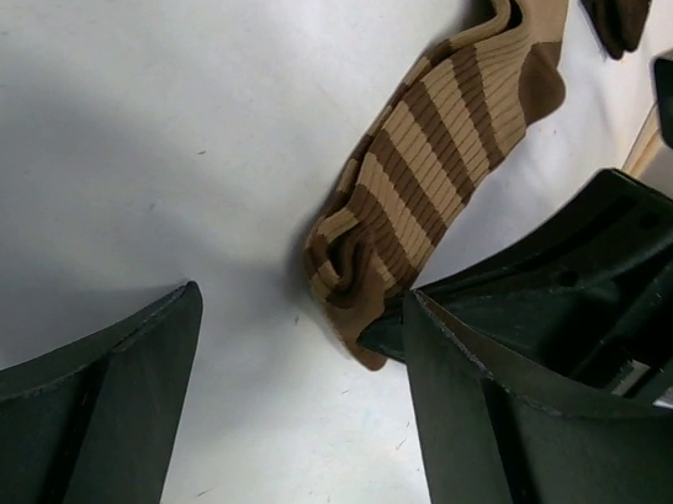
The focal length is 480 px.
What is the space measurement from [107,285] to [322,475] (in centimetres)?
16.5

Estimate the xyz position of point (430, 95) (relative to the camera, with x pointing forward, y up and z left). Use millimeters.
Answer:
(192, 62, -38)

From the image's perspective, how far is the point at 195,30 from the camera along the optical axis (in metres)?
0.123

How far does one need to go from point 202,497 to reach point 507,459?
162mm

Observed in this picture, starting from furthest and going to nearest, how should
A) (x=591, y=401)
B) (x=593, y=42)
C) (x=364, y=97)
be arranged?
1. (x=593, y=42)
2. (x=364, y=97)
3. (x=591, y=401)

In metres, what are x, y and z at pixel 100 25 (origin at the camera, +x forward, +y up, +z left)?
(0.107, 0.052, 0.054)

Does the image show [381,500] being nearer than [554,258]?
No

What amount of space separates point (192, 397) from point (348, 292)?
0.223 ft

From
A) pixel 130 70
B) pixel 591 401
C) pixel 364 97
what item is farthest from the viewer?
pixel 364 97

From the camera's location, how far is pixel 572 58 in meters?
0.275

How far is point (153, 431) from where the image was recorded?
10.9 centimetres

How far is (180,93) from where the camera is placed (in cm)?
12.6

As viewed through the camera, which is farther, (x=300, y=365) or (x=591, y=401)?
(x=300, y=365)

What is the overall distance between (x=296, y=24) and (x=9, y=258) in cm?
10.2

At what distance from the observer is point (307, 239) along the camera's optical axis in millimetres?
176

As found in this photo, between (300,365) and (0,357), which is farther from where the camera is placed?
(300,365)

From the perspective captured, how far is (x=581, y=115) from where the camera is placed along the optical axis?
0.310 m

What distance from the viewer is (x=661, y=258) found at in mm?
170

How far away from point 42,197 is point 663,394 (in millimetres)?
220

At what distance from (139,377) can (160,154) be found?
60mm

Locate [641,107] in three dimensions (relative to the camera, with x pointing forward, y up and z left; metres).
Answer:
(0.383, 0.114, -0.241)

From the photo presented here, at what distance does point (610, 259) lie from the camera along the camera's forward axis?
0.172m

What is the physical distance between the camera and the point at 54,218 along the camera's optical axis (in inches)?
4.57
